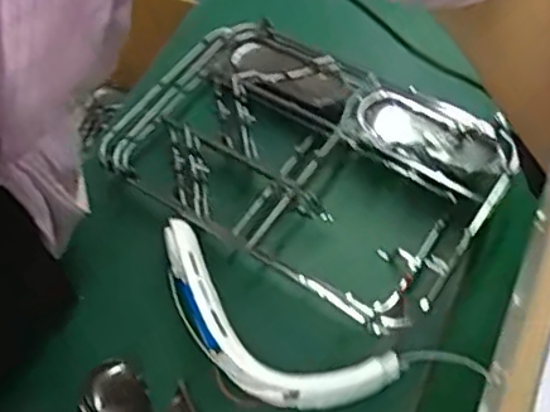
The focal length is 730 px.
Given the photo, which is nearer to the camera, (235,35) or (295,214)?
(295,214)

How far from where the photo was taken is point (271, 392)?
588 millimetres

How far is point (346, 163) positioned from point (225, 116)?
137mm

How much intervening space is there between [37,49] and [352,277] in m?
0.459

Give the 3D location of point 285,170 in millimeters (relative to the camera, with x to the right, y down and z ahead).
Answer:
(10, -35, 713)

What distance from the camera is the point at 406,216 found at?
70.0cm

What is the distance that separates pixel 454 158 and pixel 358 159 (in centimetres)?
9.8

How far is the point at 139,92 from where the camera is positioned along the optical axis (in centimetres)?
80.9

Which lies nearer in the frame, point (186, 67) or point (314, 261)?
point (314, 261)

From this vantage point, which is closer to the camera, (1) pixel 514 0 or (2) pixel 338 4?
(1) pixel 514 0

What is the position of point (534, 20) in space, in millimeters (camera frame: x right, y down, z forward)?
(143, -102, 400)

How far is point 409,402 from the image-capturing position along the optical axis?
600mm

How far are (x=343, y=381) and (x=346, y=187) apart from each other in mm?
208

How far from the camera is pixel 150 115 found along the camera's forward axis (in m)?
0.736

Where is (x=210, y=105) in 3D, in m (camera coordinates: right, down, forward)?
(-0.069, -0.107, 0.770)

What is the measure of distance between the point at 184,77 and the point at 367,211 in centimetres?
24.5

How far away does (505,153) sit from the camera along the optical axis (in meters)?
0.660

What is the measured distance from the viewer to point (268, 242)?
697 mm

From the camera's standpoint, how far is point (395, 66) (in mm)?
708

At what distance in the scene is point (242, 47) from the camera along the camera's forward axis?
0.772 metres

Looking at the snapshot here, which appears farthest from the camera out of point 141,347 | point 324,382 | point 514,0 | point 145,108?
point 145,108

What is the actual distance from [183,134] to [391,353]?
0.296 m

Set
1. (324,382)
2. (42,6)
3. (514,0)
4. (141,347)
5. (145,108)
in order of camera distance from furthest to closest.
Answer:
(145,108) > (141,347) > (324,382) > (514,0) > (42,6)
